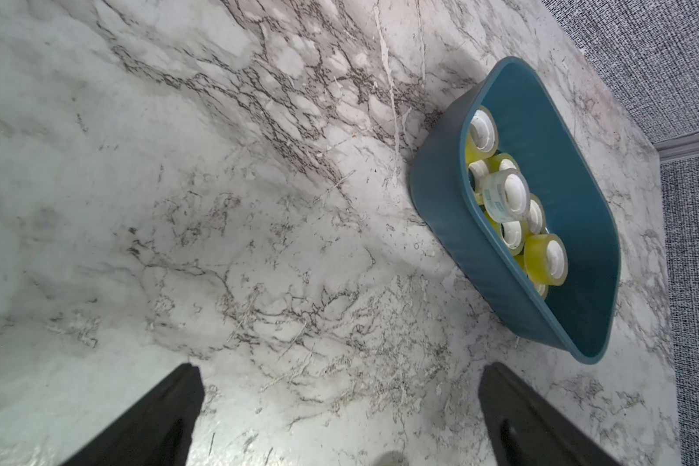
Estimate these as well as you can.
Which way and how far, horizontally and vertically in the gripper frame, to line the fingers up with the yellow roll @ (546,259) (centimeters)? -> right: 20.1 centimeters, down: 7.7 centimeters
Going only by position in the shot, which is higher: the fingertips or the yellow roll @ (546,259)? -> the yellow roll @ (546,259)
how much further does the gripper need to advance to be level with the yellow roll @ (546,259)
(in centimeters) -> 16.8 centimeters
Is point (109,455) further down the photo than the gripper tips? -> yes
